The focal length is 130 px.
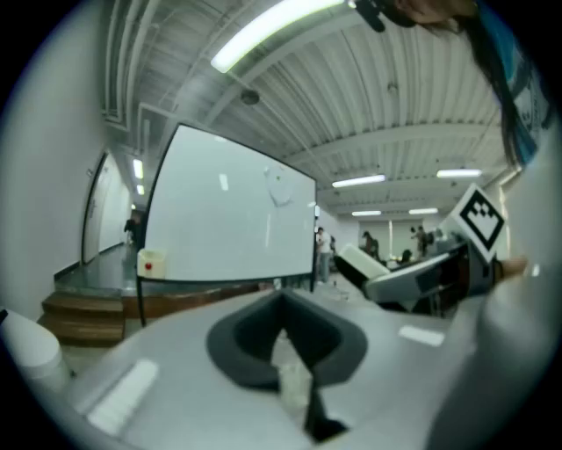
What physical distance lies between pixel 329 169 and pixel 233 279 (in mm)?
3211

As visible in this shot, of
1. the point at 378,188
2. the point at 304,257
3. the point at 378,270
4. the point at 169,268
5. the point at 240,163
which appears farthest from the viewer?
the point at 378,188

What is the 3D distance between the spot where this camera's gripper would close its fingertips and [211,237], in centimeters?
69.5

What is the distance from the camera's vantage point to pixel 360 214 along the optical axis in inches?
189.60

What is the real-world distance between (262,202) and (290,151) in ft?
7.277

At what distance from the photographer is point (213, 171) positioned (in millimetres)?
699

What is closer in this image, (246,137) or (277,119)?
(277,119)

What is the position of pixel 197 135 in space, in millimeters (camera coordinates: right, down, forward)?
(-521, -544, 634)

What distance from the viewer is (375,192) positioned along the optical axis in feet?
12.287

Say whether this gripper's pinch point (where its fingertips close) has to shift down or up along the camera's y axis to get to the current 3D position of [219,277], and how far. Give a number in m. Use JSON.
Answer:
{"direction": "down", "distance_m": 0.246}

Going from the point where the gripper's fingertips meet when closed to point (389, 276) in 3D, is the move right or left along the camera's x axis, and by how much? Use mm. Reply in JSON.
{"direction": "right", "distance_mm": 93}

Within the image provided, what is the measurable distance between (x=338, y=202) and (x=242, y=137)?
12.597 feet

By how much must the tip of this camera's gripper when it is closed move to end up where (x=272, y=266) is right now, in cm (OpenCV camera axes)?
(-7.8, 24.0, 79.0)

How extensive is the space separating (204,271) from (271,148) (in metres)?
2.613

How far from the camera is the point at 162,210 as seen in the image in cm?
53.0

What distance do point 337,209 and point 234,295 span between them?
4.269 metres

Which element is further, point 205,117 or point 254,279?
point 205,117

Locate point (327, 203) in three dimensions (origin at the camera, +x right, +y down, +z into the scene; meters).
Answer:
(1.567, -0.744, 4.423)

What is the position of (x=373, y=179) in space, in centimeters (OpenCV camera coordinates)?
(195.3, -97.3, 244.5)

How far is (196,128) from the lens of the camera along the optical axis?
2.058 feet

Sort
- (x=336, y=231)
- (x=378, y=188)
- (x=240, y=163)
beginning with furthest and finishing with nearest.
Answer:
(x=336, y=231)
(x=378, y=188)
(x=240, y=163)

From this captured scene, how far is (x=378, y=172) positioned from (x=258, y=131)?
2841 millimetres

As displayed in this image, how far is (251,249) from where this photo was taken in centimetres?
81.7

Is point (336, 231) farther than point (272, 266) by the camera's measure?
Yes

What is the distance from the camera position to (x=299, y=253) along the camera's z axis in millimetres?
1059

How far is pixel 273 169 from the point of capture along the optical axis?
95.5 cm

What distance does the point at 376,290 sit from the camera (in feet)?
0.354
